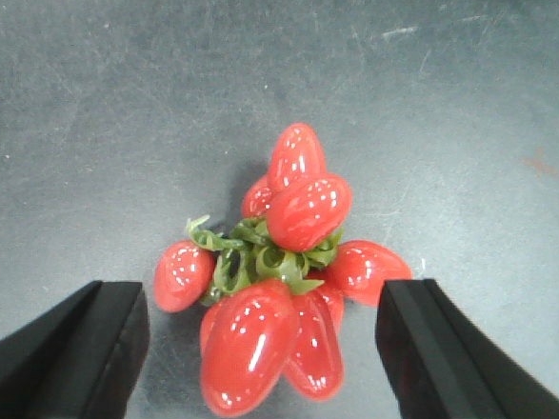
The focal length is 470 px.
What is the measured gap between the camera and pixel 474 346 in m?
0.087

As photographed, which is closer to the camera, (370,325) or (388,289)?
(388,289)

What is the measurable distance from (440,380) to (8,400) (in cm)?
6.6

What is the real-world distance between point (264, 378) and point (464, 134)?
0.133m

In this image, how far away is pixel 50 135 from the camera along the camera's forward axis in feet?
0.604

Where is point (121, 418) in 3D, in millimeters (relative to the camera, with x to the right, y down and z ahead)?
(-32, 42, 95)

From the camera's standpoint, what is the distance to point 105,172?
0.602ft

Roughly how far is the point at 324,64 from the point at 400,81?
1.28 inches

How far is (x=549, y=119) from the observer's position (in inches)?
7.82

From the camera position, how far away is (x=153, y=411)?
6.63 inches

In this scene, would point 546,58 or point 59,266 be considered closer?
point 59,266

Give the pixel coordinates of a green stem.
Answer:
(284, 268)

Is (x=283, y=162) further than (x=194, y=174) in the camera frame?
No

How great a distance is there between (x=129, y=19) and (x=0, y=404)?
169mm

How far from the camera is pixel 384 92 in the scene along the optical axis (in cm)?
19.6

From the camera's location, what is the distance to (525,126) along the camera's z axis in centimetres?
19.7

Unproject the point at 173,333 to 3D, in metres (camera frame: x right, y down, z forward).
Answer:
(-0.039, 0.046, 0.175)

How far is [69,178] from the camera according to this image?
0.598 feet
